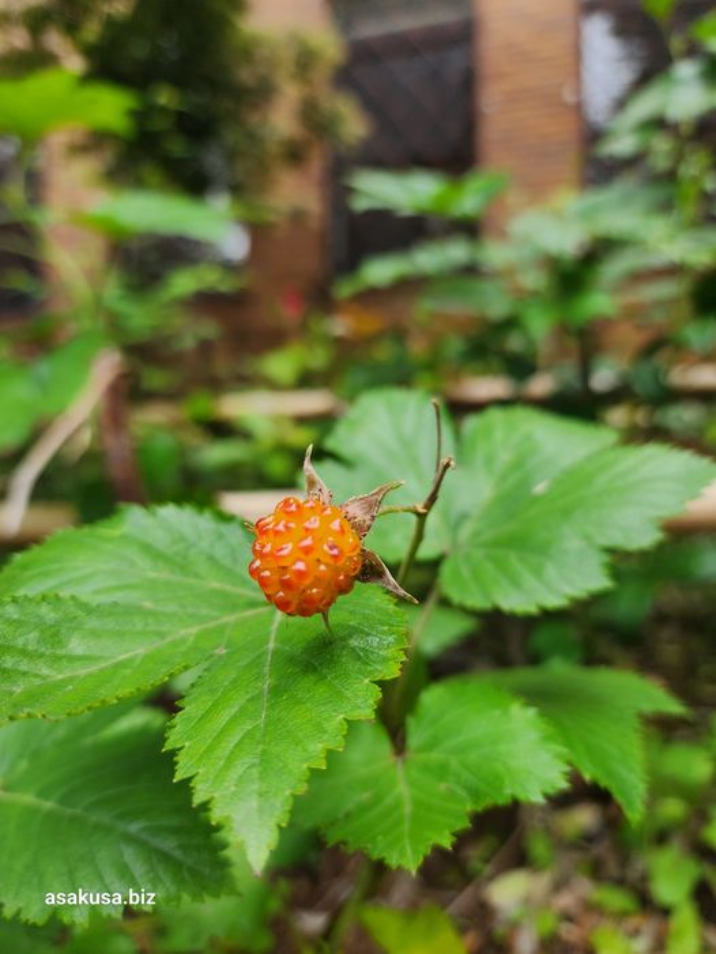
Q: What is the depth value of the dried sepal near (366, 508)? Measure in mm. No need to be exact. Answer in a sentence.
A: The distance between the lens and the dried sepal near (366, 508) is 122 mm.
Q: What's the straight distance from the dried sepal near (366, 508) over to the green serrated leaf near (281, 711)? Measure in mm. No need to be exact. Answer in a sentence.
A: The 3D distance between the dried sepal near (366, 508) and the green serrated leaf near (281, 711) comes to 28 mm.
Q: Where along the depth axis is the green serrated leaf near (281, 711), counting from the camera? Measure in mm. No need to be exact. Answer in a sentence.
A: The green serrated leaf near (281, 711) sits 109 mm from the camera.
